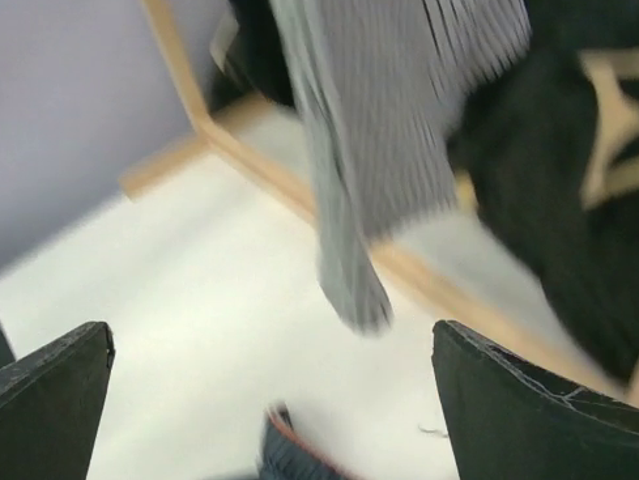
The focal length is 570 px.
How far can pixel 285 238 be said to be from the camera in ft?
2.057

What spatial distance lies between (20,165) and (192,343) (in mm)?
360

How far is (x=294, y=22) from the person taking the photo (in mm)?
170

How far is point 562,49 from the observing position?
45.3 cm

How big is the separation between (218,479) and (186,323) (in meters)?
0.173

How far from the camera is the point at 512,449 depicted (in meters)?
0.100

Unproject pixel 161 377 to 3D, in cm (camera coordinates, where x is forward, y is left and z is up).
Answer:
(53.0, 15.3, -13.3)

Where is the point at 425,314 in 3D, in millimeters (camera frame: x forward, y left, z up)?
(522, -95, -69)

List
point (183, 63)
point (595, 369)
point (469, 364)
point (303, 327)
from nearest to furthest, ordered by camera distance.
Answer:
point (469, 364) < point (595, 369) < point (303, 327) < point (183, 63)

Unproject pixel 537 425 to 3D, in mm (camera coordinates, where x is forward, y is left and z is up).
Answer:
(92, -35, -30)

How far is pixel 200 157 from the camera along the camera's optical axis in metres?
0.765

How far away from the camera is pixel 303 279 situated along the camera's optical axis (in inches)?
22.84

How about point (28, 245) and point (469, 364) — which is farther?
point (28, 245)

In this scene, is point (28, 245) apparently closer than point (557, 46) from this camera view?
No

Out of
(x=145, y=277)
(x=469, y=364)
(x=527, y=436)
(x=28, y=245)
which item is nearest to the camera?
(x=527, y=436)

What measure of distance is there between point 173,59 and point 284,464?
489mm

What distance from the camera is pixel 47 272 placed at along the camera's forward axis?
67.1cm

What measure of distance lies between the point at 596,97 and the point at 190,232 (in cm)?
43.7

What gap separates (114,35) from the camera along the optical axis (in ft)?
2.313

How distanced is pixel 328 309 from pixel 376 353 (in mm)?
71

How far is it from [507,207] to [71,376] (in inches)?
18.65

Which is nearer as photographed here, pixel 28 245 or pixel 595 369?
pixel 595 369

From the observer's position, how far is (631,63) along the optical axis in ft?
1.375
